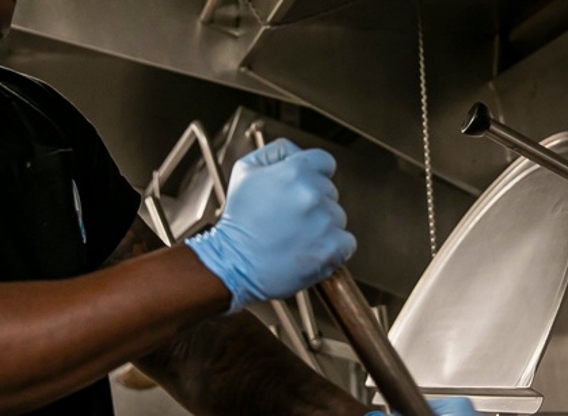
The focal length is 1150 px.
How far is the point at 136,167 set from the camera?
3451mm

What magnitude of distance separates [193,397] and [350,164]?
1777 millimetres

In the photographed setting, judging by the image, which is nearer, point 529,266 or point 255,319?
point 255,319

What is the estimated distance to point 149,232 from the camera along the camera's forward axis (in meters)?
1.35

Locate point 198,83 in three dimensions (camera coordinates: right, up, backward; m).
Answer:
(-0.26, 0.38, -3.52)

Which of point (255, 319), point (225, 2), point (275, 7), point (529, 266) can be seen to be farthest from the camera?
point (225, 2)

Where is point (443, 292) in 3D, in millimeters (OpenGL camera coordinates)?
(271, -142, -1954)

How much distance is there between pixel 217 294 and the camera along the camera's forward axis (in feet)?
2.93

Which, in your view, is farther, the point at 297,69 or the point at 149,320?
the point at 297,69

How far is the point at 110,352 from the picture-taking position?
33.8 inches

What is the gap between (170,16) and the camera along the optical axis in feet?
9.36

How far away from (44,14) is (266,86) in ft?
1.92

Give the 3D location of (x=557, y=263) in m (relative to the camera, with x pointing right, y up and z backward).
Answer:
(0.44, -0.09, -1.84)

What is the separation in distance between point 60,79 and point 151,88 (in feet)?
0.89

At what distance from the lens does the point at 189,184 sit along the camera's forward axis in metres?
3.20

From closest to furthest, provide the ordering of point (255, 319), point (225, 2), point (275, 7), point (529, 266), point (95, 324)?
point (95, 324) → point (255, 319) → point (529, 266) → point (275, 7) → point (225, 2)

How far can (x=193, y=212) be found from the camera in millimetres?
2950

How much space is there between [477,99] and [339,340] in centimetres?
69

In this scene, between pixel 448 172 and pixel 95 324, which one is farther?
pixel 448 172

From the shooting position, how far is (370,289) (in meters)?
3.19

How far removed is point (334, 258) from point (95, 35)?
6.55 ft

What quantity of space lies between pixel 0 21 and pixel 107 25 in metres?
1.68

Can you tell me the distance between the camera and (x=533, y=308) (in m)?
1.84
